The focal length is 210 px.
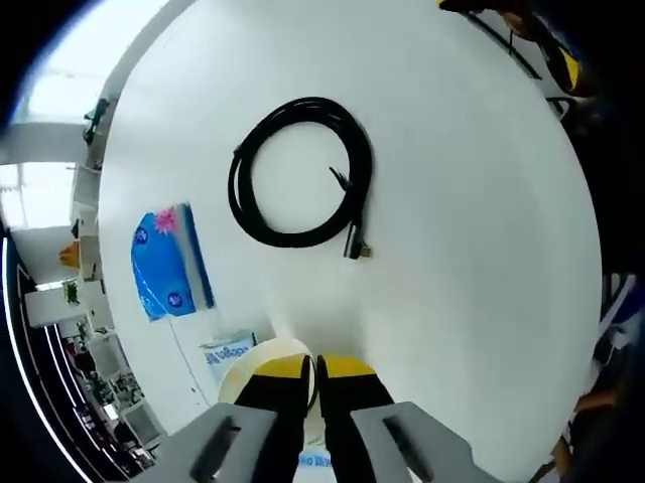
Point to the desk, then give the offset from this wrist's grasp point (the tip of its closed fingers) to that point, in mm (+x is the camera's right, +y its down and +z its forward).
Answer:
(474,201), offset (120, -91, 3)

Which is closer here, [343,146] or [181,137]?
[343,146]

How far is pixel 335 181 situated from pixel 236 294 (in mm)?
151

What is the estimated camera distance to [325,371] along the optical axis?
3.63 inches

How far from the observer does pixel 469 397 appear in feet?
0.427

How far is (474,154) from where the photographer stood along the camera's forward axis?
0.122 m

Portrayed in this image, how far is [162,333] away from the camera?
305mm

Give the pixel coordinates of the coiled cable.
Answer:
[299,171]

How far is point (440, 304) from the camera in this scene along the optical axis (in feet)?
0.468

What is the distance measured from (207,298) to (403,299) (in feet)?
0.702

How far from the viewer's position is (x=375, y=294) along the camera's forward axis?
0.161 m

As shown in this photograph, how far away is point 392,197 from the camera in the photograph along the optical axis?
0.496ft

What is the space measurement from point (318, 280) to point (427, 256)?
0.090 m

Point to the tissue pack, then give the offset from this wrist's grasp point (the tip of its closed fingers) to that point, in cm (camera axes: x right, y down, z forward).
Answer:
(167,260), offset (-17.1, -4.5, 7.6)

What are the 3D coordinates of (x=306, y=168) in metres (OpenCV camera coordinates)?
(-0.010, -0.074, 0.173)

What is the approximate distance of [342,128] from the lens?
147mm

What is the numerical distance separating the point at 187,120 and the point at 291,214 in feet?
0.867

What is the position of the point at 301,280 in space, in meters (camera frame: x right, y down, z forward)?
(-0.015, 0.022, 0.184)

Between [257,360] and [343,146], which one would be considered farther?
[343,146]

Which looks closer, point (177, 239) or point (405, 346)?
point (405, 346)
